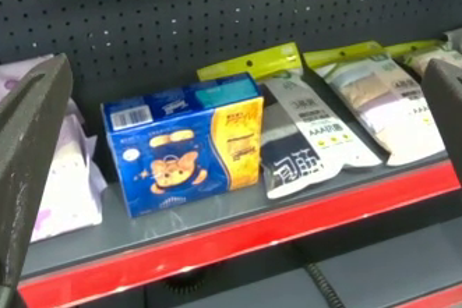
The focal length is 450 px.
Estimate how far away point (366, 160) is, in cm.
54.9
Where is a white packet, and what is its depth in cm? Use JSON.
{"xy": [381, 94], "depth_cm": 63.4}
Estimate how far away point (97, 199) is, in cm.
51.8
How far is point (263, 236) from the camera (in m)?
0.54
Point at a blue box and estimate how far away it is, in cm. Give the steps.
Position in the image: (183, 131)
Edge pixels: (115, 161), (259, 128)
Size in pixels = √((259 − 115)² + (161 − 128)²) = 148 px
True size ≈ 15.5 cm
Depth = focal length × true size / size in pixels = 450 × 15.5 / 148 = 47.1 cm
